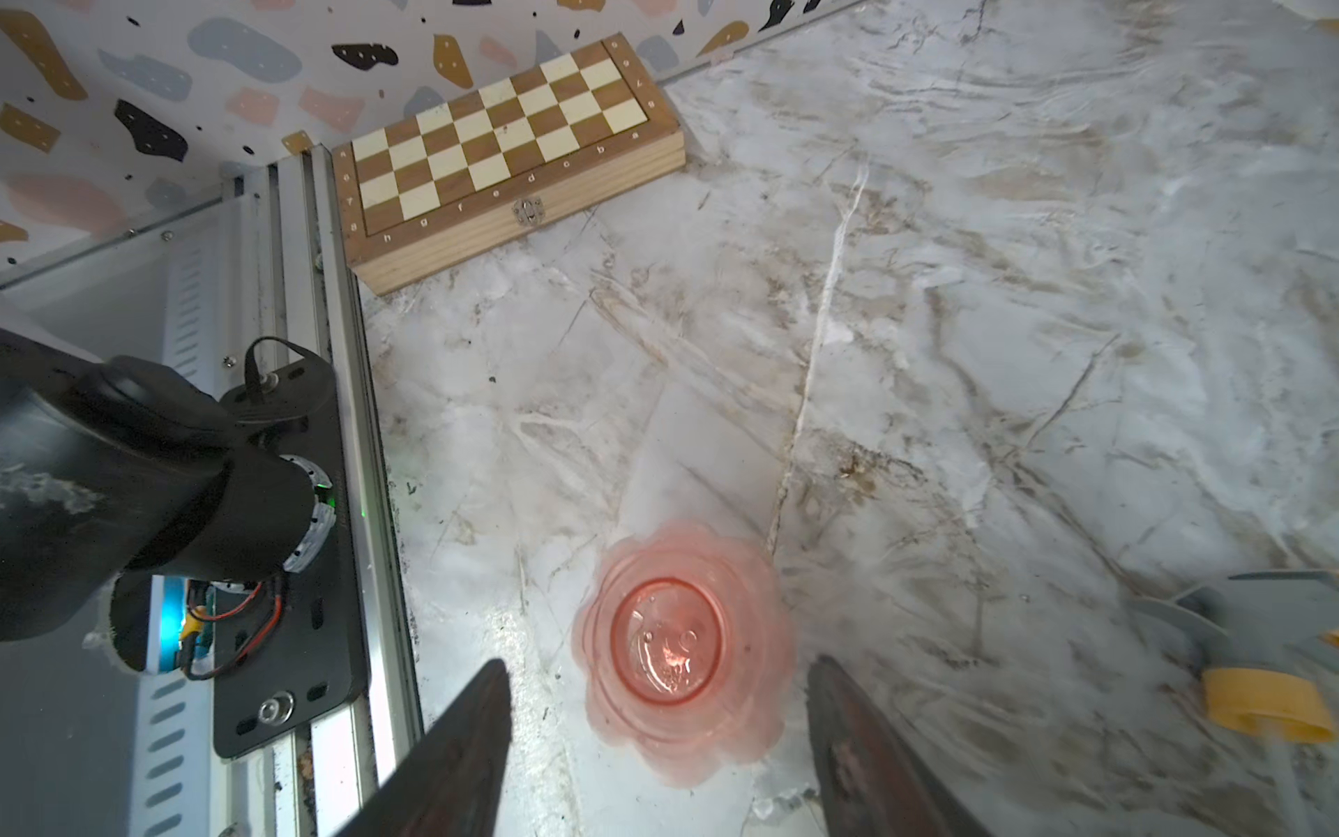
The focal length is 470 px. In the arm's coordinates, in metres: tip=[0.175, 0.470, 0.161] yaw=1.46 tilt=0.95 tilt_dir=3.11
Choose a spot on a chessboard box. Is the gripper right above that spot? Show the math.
Chessboard box: at (506, 144)
Spot straight below the gripper: (669, 682)
Offset right in the picture ≈ -0.124 m
Offset up in the picture ≈ 0.314 m
Picture right, in the arm's axes = (cos(yaw), sin(yaw)) = (cos(1.46), sin(1.46)) = (0.111, 0.994)
Picture up, in the arm's axes = (-sin(yaw), cos(yaw)) = (-0.994, 0.111)
Move = offset right · picture right + offset up · picture up = -0.124 · (0.111, 0.994) + 0.314 · (-0.994, 0.111) = (-0.326, -0.088) m
Target = tip + move = (0.175, 0.470) + (-0.326, -0.088) = (-0.151, 0.382) m
Distance to move = √((-0.326)² + (-0.088)²) = 0.338 m
Lined up (within 0.02 m)? 0.338 ≥ 0.02, so no
